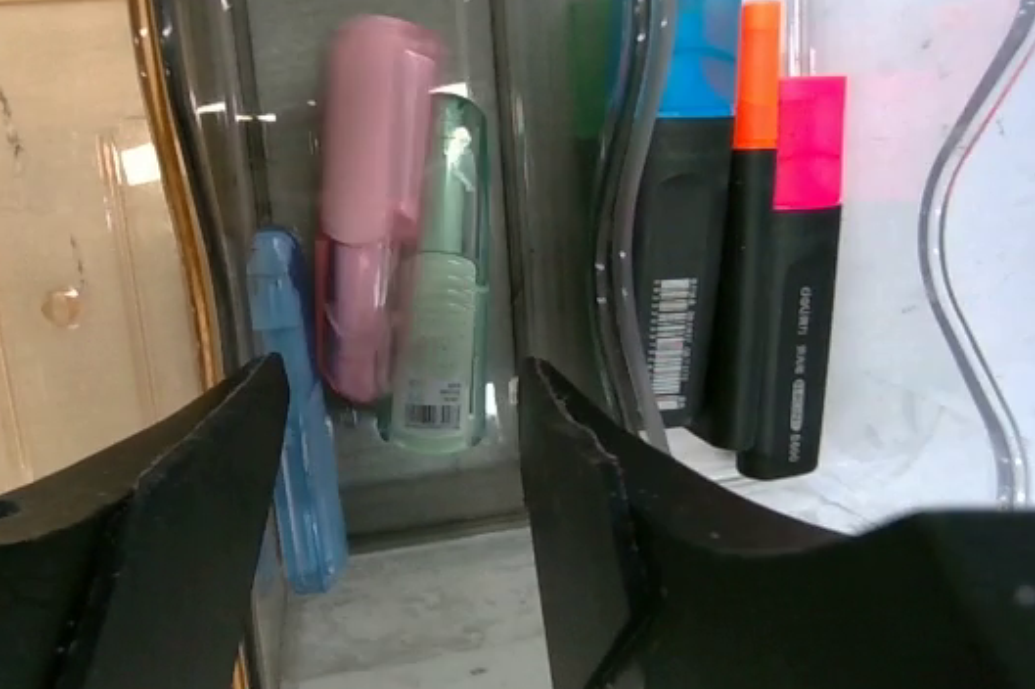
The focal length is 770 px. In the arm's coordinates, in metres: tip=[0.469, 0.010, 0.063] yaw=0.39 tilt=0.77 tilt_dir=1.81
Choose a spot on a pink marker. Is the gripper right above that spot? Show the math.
Pink marker: at (382, 59)
Where the gripper would land: (385, 340)
Gap right in the image ≈ -0.001 m
Gap up in the image ≈ 0.065 m
Image right, in the arm's axes = (cos(yaw), sin(yaw)) = (cos(0.39), sin(0.39)) = (0.925, 0.380)
Image up, in the arm's axes = (-sin(yaw), cos(yaw)) = (-0.380, 0.925)
Move = gap right · image right + gap up · image up = -0.001 · (0.925, 0.380) + 0.065 · (-0.380, 0.925) = (-0.026, 0.060) m
Goal = tip + move = (0.469, 0.010) + (-0.026, 0.060) = (0.443, 0.070) m
Length of the move = √((-0.026)² + 0.060²) = 0.065 m
Lined up (within 0.02 m)? 0.065 ≥ 0.02, so no
